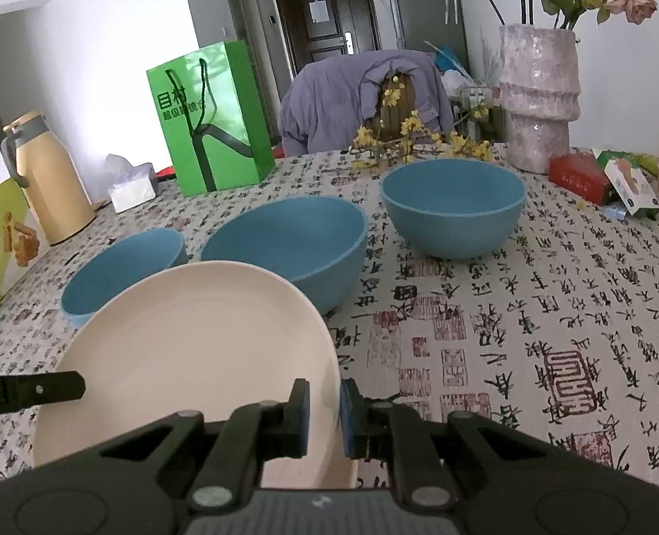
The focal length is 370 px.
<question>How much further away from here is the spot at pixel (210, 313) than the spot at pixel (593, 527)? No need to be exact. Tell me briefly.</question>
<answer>Something like 191 millimetres.</answer>
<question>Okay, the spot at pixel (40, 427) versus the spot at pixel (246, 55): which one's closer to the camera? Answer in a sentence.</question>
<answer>The spot at pixel (40, 427) is closer to the camera.</answer>
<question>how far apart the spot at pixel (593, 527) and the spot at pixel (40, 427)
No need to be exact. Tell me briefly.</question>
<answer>245 millimetres</answer>
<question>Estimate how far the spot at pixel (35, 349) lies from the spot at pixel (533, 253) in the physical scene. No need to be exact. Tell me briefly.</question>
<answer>~639 millimetres</answer>
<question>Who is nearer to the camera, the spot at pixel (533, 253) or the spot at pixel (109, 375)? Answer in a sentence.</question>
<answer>The spot at pixel (109, 375) is closest.</answer>
